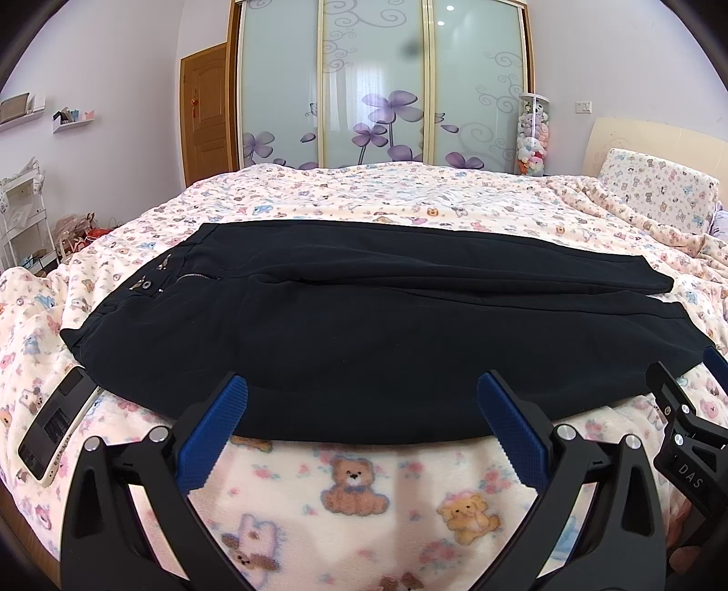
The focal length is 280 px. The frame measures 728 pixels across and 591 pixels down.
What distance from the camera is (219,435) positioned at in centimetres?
7.8

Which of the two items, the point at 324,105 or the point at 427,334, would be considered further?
the point at 324,105

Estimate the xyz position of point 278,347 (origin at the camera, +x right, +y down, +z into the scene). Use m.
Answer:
(-0.068, 0.040, 0.215)

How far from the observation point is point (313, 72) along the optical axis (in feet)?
5.334

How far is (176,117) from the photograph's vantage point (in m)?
2.150

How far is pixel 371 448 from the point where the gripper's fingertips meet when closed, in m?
0.056

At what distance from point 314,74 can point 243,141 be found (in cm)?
80.9

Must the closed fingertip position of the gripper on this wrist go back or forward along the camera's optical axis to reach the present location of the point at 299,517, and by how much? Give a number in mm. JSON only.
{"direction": "back", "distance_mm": 24}

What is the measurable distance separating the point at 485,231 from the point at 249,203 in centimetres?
57.9

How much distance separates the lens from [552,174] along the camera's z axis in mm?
1557

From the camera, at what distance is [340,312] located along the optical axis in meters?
0.255

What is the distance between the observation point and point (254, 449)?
138mm

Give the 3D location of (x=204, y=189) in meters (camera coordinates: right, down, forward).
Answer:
(-0.506, -0.345, 0.743)

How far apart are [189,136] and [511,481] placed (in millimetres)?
3530

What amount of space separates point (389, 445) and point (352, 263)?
0.624 ft

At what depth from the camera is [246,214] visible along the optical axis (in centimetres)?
58.3

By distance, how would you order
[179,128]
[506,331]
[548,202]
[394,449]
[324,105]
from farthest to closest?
[179,128] > [324,105] > [548,202] > [506,331] > [394,449]

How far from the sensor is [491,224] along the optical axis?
49.7 cm

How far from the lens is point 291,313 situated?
250 mm

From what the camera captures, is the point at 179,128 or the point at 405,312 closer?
the point at 405,312

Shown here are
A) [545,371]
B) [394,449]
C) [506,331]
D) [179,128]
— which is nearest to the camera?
[394,449]

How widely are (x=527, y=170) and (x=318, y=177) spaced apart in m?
1.620

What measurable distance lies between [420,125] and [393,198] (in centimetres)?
154.2

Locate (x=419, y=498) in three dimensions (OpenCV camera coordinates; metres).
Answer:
(0.030, 0.106, 0.118)

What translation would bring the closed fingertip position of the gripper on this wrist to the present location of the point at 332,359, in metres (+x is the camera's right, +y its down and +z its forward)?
(-0.023, 0.012, 0.078)

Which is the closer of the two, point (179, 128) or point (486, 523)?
point (486, 523)

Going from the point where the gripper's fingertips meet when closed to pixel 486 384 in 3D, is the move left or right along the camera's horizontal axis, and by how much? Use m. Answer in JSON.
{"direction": "right", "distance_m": 0.050}
